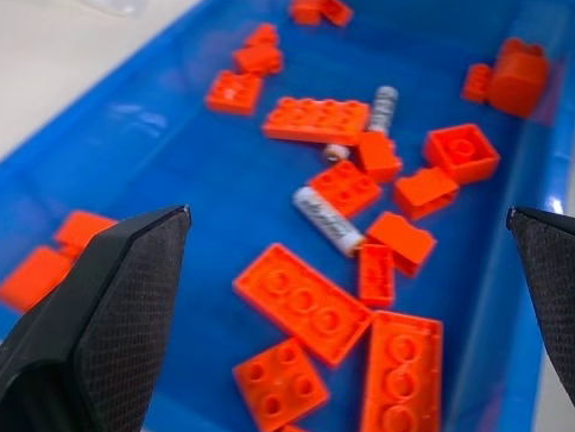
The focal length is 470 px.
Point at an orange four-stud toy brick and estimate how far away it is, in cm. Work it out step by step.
Position in the image: (279, 383)
Opposite edges: (247, 403), (313, 367)
Size in pixels = sqrt((313 - 247)^2 + (403 - 367)^2) = 75 px
True size ≈ 3.0 cm
Distance = focal length * true size / size in pixels = 470 * 3.0 / 75 = 18.8 cm
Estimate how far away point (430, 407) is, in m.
0.18
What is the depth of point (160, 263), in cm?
8.4
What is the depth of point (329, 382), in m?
0.20
